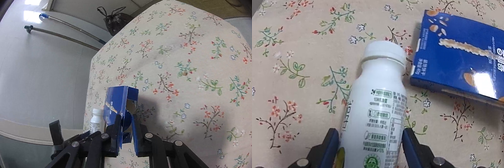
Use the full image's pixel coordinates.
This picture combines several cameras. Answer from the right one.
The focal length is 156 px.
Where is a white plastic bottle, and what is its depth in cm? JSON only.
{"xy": [374, 126], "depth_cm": 9.9}
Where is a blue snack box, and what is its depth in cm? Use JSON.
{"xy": [477, 65], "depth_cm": 12.5}
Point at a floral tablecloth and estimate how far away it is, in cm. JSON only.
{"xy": [315, 40], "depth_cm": 15.4}
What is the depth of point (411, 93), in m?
0.157
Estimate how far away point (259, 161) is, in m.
0.123
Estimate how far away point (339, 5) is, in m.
0.162
